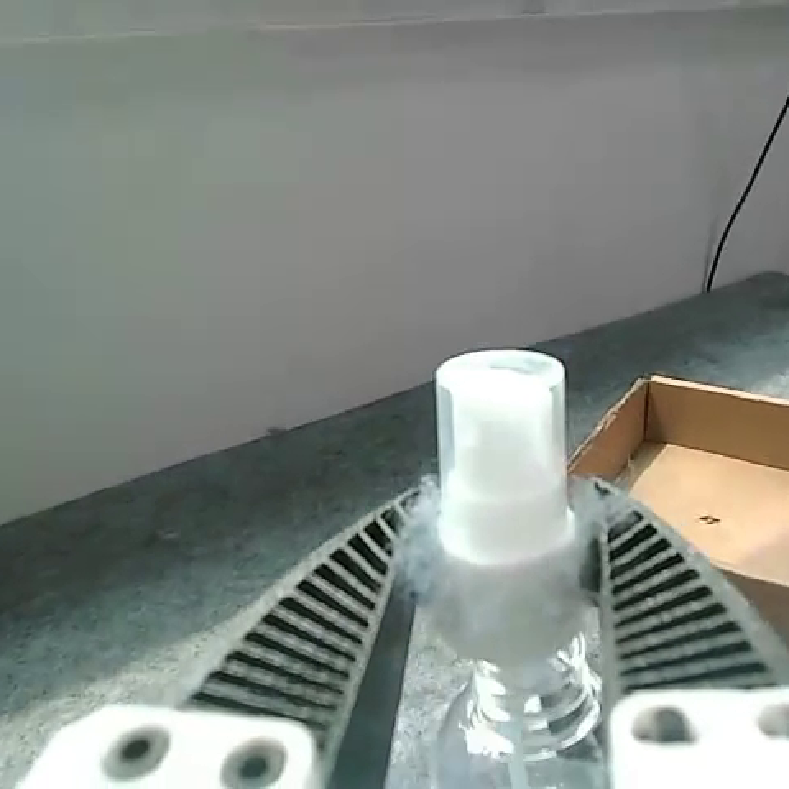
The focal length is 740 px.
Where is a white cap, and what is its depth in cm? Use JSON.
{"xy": [500, 398], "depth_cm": 9.7}
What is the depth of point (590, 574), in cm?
10.7
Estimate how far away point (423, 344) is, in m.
0.537
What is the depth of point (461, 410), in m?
0.099
